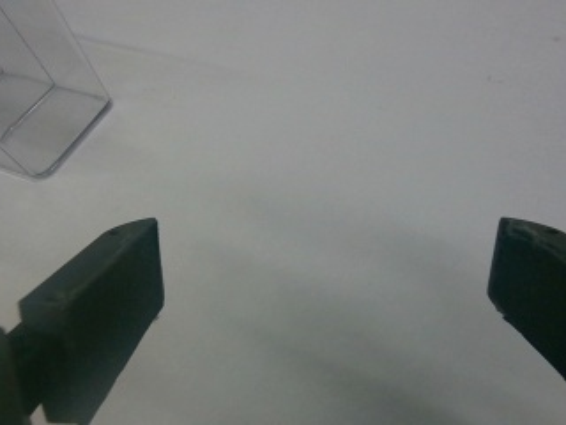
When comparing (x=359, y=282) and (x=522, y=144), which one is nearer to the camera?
(x=359, y=282)

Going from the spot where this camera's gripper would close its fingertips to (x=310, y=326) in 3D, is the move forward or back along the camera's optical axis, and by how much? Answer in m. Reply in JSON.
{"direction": "forward", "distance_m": 0.024}

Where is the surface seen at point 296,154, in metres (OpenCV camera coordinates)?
(0.006, -0.027, 0.180)

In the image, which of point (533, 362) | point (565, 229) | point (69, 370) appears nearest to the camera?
point (69, 370)

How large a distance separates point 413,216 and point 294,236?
4.9cm

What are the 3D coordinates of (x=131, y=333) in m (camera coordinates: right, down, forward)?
(-0.032, 0.026, 0.082)

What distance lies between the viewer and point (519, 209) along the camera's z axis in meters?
0.152

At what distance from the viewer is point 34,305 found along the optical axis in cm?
6.1

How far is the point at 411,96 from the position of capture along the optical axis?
193mm

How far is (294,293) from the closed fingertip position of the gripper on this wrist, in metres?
0.038

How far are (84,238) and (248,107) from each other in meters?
0.100

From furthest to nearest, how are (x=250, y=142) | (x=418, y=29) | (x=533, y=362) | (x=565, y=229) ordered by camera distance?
(x=418, y=29) > (x=250, y=142) > (x=565, y=229) > (x=533, y=362)

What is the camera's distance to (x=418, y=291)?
0.456ft

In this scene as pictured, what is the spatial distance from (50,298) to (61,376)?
0.013m

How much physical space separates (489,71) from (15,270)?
0.242m

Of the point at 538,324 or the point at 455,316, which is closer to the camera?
the point at 538,324

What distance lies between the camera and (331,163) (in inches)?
6.88

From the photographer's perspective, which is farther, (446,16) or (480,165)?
(446,16)

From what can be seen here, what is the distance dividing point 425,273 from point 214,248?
8.2cm

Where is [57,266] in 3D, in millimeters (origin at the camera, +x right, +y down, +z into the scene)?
(-93, 22, 159)

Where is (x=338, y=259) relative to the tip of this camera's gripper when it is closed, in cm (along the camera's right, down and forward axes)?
(1.1, 1.0, 3.7)

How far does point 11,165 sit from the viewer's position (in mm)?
191

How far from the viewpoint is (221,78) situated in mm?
215

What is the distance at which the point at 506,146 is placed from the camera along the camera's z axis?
0.559ft

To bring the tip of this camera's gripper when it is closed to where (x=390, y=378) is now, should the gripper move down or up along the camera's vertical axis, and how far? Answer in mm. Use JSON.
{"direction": "down", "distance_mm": 45}

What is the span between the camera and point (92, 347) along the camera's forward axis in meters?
0.068
